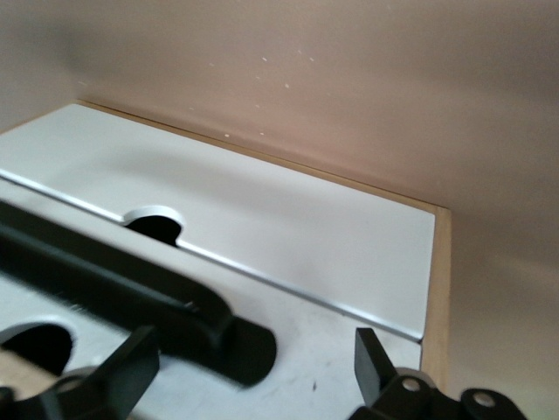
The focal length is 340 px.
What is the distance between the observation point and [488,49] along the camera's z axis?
6.88 inches

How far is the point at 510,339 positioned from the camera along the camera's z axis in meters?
0.29

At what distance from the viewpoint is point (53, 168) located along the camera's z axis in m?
0.23

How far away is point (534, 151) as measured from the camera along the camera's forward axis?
196mm

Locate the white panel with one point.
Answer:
[289, 228]

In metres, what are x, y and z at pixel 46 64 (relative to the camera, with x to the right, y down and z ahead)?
(-0.210, -0.131, 0.298)

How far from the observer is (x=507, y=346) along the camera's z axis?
11.74 inches

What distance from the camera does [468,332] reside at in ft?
1.01

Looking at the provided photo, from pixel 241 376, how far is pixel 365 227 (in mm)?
118

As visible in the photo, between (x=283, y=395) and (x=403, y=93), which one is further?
(x=403, y=93)

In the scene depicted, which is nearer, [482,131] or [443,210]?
[482,131]

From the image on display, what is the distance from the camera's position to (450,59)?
18.4 centimetres

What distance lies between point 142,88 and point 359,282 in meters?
0.23

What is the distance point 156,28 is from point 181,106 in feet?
0.19

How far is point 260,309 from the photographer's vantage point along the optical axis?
0.17 m

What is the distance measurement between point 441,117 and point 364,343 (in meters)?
0.14

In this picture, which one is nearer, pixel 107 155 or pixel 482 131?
pixel 482 131

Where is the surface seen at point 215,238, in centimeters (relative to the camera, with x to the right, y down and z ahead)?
(-3.9, 1.6, 19.7)
